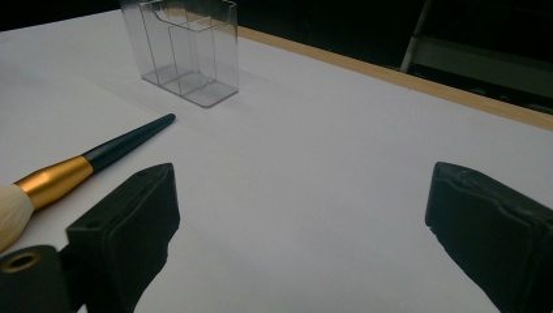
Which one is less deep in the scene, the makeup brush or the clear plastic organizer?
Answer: the makeup brush
